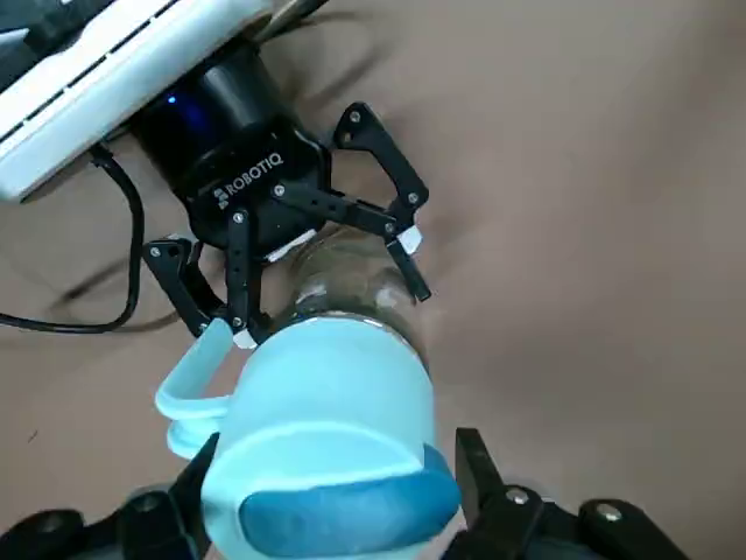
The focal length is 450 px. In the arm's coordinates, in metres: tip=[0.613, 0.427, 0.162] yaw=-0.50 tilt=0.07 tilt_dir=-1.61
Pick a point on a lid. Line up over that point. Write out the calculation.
Lid: at (319, 450)
Spot straight below the gripper: (349, 440)
Gap right in the image ≈ -0.005 m
Gap up in the image ≈ 0.024 m (measured parallel to the ground, though from here the point appears below the landing spot)
Image right, in the arm's axes = (cos(yaw), sin(yaw)) = (cos(-0.50), sin(-0.50)) = (0.878, -0.479)
Image up, in the arm's axes = (-sin(yaw), cos(yaw)) = (0.479, 0.878)
Move = gap right * image right + gap up * image up = -0.005 * (0.878, -0.479) + 0.024 * (0.479, 0.878) = (0.007, 0.023) m
Goal = tip + move = (0.613, 0.427) + (0.007, 0.023) = (0.620, 0.450) m
Length of the move = sqrt(0.007^2 + 0.023^2) = 0.024 m
Already lined up (within 0.02 m)? 0.024 >= 0.02, so no
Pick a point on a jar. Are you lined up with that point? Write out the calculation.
Jar: at (357, 286)
Spot straight below the gripper: (349, 440)
Gap right in the image ≈ 0.004 m
Gap up in the image ≈ 0.045 m
Image right, in the arm's axes = (cos(yaw), sin(yaw)) = (cos(-0.50), sin(-0.50)) = (0.878, -0.479)
Image up, in the arm's axes = (-sin(yaw), cos(yaw)) = (0.479, 0.878)
Move = gap right * image right + gap up * image up = 0.004 * (0.878, -0.479) + 0.045 * (0.479, 0.878) = (0.025, 0.038) m
Goal = tip + move = (0.613, 0.427) + (0.025, 0.038) = (0.638, 0.465) m
Length of the move = sqrt(0.025^2 + 0.038^2) = 0.045 m
Lined up (within 0.02 m)? 0.045 >= 0.02, so no
